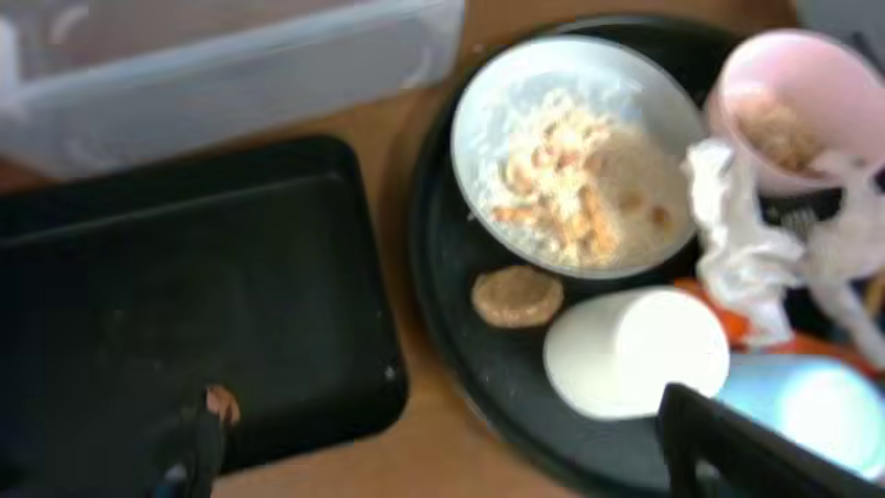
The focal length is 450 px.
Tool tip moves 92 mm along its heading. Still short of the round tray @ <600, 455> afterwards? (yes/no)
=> yes
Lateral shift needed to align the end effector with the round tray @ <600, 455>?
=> right 97 mm
